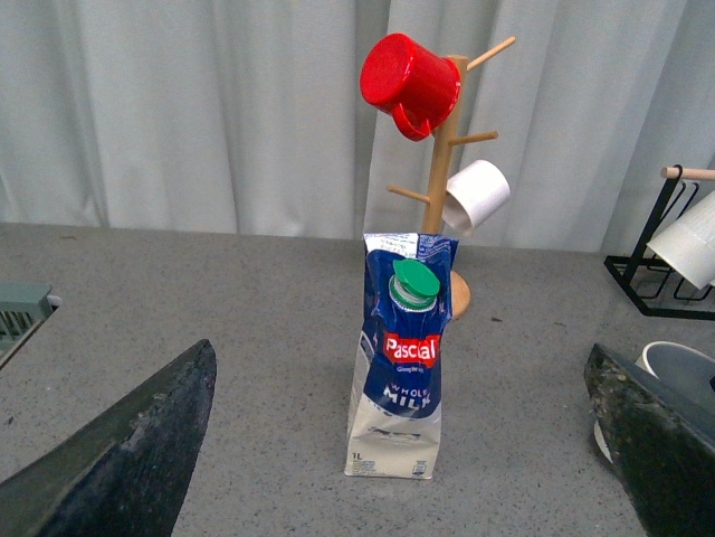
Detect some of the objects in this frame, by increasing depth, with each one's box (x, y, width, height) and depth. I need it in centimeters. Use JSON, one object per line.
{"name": "blue and white milk carton", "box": [345, 234, 112, 245], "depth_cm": 31.5}
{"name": "red mug", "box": [360, 34, 100, 107], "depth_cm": 39.3}
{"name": "wooden mug tree", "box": [387, 37, 129, 282], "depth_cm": 46.8}
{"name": "white mug", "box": [442, 160, 69, 76], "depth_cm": 51.0}
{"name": "gray-green plastic object", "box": [0, 282, 53, 85], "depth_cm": 51.9}
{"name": "white mug", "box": [648, 192, 67, 98], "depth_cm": 52.7}
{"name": "black metal dish rack", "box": [604, 166, 111, 154], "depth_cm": 64.3}

